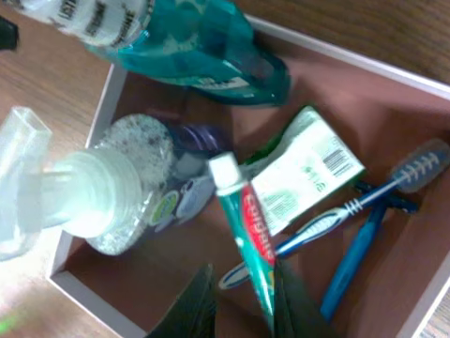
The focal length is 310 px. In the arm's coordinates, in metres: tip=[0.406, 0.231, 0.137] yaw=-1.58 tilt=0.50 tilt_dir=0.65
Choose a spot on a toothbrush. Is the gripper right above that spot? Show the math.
Toothbrush: at (428, 160)
Where the gripper would land: (290, 213)
Offset right in the image ~ 0.085 m
Offset up in the image ~ 0.037 m
Image right, in the arm's axes = (cos(yaw), sin(yaw)) = (cos(-1.58), sin(-1.58)) = (-0.009, -1.000)
Image up, in the arm's axes = (-sin(yaw), cos(yaw)) = (1.000, -0.009)
Move = offset right * image right + offset up * image up = 0.085 * (-0.009, -1.000) + 0.037 * (1.000, -0.009) = (0.036, -0.085) m
New position = tip + move = (0.406, 0.231) + (0.036, -0.085) = (0.442, 0.146) m
Distance to move = sqrt(0.036**2 + (-0.085)**2) = 0.092 m
Lined up (within 0.02 m)? 0.092 >= 0.02, so no
